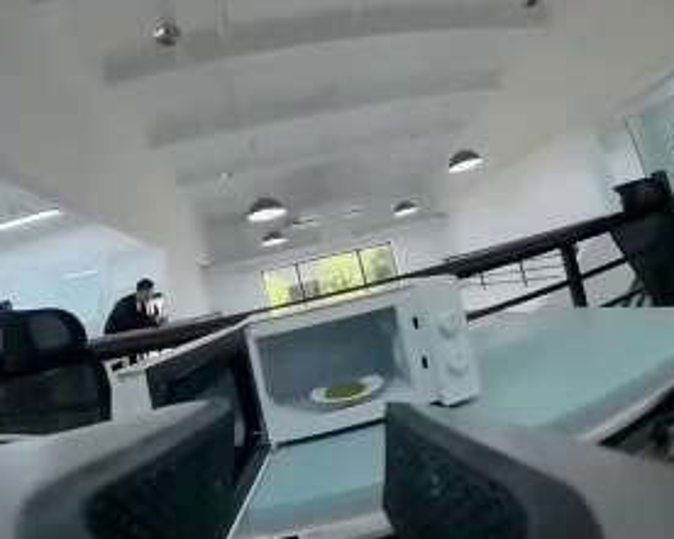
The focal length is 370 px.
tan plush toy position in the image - tan plush toy not found
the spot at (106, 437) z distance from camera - 2.6 in
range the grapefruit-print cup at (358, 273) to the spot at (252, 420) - grapefruit-print cup not found
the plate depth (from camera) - 31.0 in
